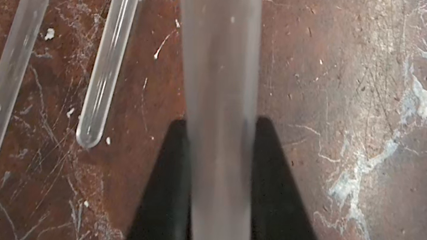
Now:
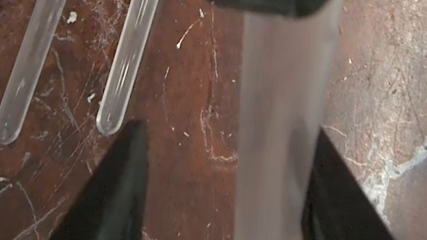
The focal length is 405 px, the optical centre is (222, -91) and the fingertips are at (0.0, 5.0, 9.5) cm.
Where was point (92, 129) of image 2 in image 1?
[72, 144]
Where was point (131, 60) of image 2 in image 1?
[109, 73]
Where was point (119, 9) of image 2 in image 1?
[96, 24]
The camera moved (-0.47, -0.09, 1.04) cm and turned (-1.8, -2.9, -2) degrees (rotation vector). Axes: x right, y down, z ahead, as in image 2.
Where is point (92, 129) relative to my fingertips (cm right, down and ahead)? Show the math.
Same point in image 1: (72, 144)
Lens distortion: small, but non-square pixels can throw off triangulation
Estimated depth ~ 22.0 cm
Right of the camera ~ -7.1 cm
Down from the camera ~ 11.2 cm
From the fingertips = (right, down, depth) - fingertips = (-7.1, 11.2, 22.0) - (0.0, 5.0, 9.5) = (-7.1, 6.2, 12.5) cm
Is that point where the fingertips would close? no
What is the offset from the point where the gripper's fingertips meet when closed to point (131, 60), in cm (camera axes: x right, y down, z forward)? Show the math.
Same point in image 1: (109, 73)
Lens distortion: small
Without the rotation = (109, 73) rotated by (1.8, 2.9, 2) degrees = (127, 53)
Parallax in y = 53 - 60 = -7 px, too small to triangulate
Estimated depth ~ 21.8 cm
Right of the camera ~ -4.9 cm
Down from the camera ~ 7.6 cm
From the fingertips = (right, down, depth) - fingertips = (-4.9, 7.6, 21.8) - (0.0, 5.0, 9.5) = (-4.9, 2.6, 12.3) cm
Is that point where the fingertips would close? no
